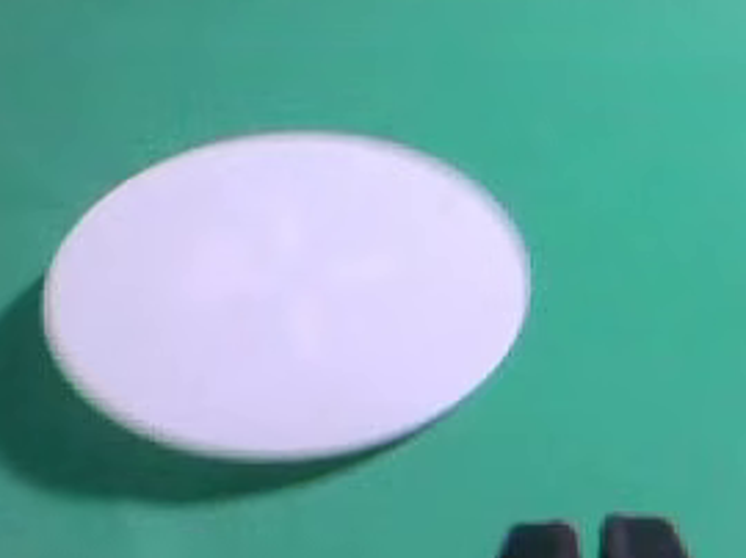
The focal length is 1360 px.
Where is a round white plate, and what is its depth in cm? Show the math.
Location: (283, 296)
Edge pixels: (45, 296), (526, 296)
Apparent span = 526 − 45 = 481 px
Actual span ≈ 11.9 cm
Distance = focal length × actual span ÷ apparent span = 1360 × 11.9 ÷ 481 = 33.6 cm
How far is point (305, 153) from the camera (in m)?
0.385
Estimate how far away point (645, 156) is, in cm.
39.3
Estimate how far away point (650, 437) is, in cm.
30.7
